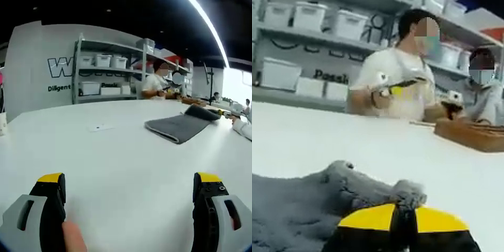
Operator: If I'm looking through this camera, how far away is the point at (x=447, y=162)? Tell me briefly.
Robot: 45.8 cm from the camera.
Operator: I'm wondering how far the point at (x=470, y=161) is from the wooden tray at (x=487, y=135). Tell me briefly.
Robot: Around 17.2 cm.
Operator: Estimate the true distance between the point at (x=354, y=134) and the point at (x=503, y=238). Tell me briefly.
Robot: Estimated: 45.4 cm.
